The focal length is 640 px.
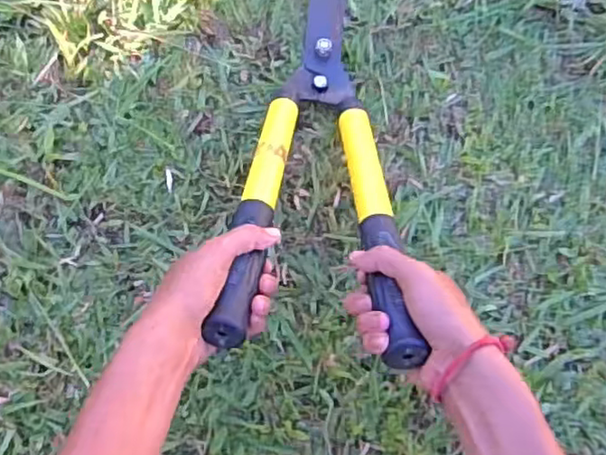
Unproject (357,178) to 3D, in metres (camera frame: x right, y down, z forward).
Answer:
(0.046, -0.043, 0.557)

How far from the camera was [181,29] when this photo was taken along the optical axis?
2.209 ft

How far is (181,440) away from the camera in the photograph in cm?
52.1

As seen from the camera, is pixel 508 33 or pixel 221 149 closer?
pixel 221 149

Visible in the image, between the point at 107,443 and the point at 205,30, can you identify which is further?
the point at 205,30

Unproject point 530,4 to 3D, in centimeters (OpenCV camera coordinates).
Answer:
(24.9, -24.5, 71.2)

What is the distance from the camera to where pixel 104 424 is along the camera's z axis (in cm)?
35.1

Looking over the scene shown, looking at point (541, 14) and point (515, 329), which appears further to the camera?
point (541, 14)

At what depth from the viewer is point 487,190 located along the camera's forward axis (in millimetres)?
627

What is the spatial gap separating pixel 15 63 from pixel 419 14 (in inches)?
17.18

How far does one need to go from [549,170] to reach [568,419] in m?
0.23

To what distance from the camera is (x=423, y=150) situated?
0.64 m

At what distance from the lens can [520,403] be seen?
0.40m

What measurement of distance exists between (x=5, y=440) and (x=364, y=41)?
512 millimetres

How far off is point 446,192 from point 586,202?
131mm

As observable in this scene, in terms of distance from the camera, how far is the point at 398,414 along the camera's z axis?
0.54 m

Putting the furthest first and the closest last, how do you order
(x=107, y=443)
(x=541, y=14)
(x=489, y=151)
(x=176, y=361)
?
(x=541, y=14), (x=489, y=151), (x=176, y=361), (x=107, y=443)

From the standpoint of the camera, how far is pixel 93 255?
1.907ft

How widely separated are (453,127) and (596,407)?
28.6 cm

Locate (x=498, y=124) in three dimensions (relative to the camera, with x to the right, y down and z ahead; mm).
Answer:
(196, -105, 656)

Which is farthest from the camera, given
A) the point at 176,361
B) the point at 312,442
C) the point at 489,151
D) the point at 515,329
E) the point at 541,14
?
the point at 541,14

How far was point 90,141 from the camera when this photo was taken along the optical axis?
0.62 meters

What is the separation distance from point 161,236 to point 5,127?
198 mm
